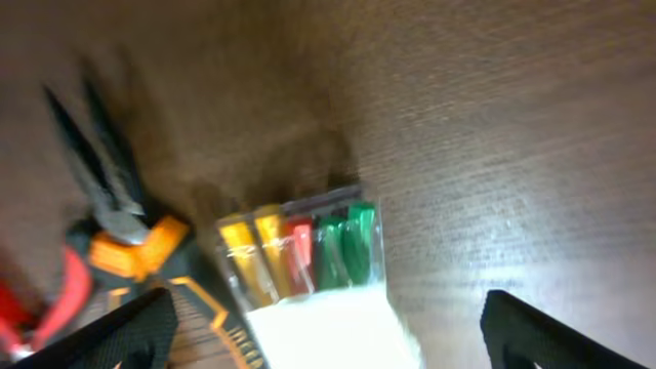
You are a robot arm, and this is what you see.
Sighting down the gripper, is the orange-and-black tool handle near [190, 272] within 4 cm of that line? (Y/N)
N

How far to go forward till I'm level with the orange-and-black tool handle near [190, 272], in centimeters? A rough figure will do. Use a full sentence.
Looking down the gripper's axis, the fingertips are behind the orange-and-black tool handle near [190, 272] by 4 cm.

